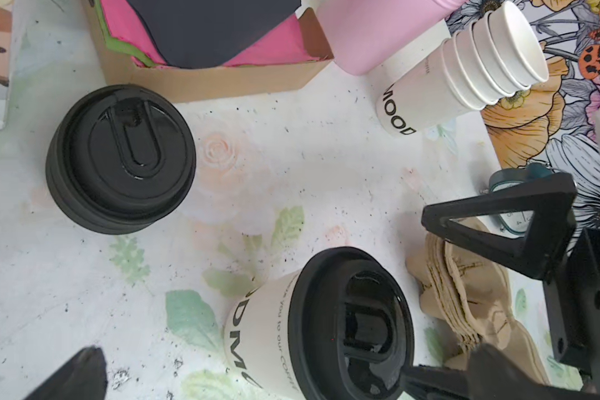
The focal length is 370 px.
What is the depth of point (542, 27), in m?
0.712
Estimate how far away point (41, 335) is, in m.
0.211
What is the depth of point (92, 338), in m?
0.225
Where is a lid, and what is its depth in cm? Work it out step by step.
Pixel: (122, 146)
Edge pixels: (111, 86), (136, 224)
Size in pixels = √((136 − 111)² + (224 − 86)²) = 140 px
Actual size ≈ 8.3 cm
Distance from the camera = focal length × actual size / size in pixels = 370 × 8.3 / 140 = 21.9 cm
